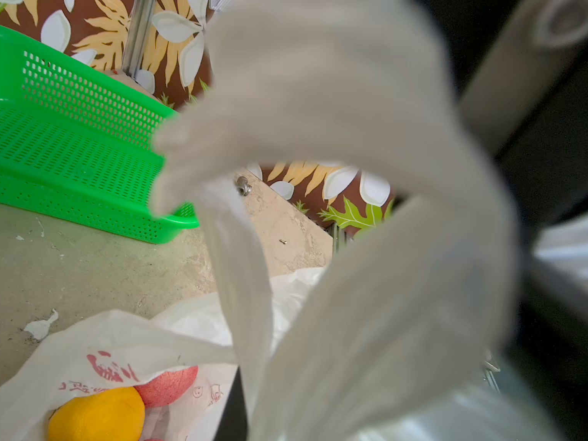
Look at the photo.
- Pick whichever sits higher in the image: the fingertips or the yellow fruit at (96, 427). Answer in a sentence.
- In the image, the fingertips appear higher than the yellow fruit at (96, 427).
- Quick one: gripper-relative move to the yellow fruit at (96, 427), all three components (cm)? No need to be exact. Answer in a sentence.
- Head 12 centimeters to the left, 12 centimeters down and 4 centimeters forward.
